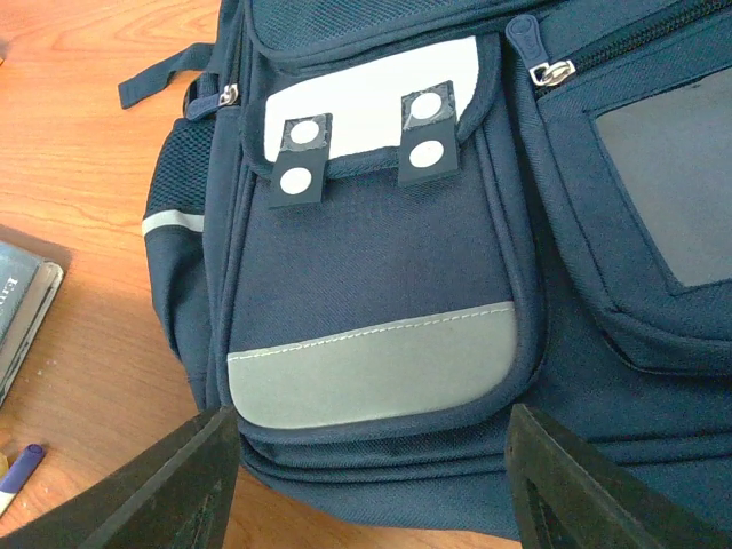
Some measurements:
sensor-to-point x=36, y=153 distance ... 408 mm
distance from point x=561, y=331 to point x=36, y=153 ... 470 mm
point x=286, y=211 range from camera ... 203 mm
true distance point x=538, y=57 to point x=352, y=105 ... 85 mm
